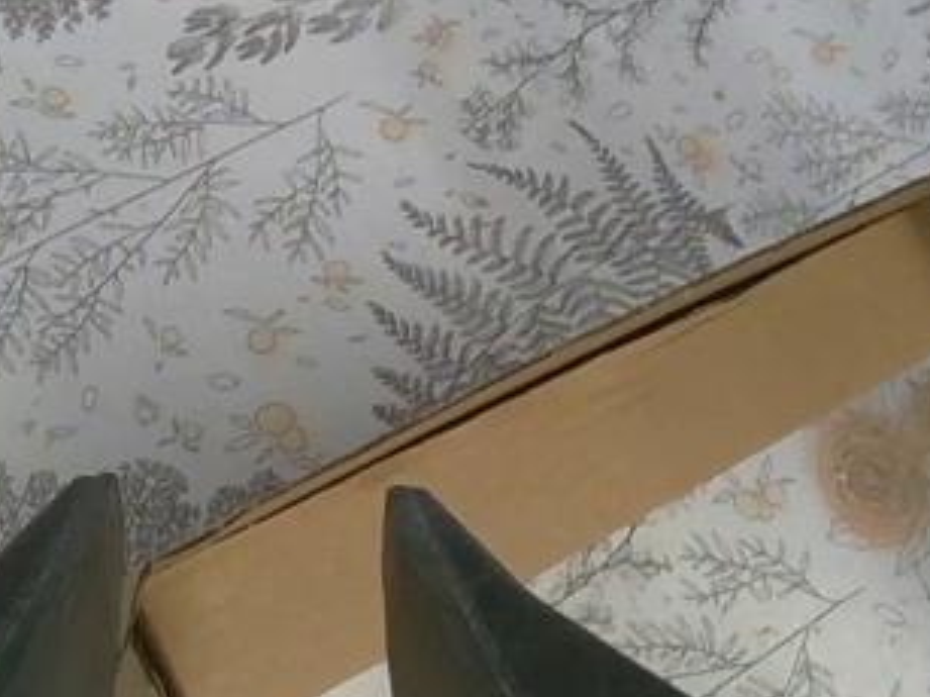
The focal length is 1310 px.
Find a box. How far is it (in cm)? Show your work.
Position in the image: (552, 456)
Endpoints: (527, 368), (613, 528)
Size in the image = √((613 - 527)² + (528 - 368)²) = 182 px
True size ≈ 3.3 cm
Depth = focal length · true size / size in the image = 1310 · 3.3 / 182 = 23.8 cm
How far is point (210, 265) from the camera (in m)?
0.385
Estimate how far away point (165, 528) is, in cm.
35.3
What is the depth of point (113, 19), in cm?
40.8
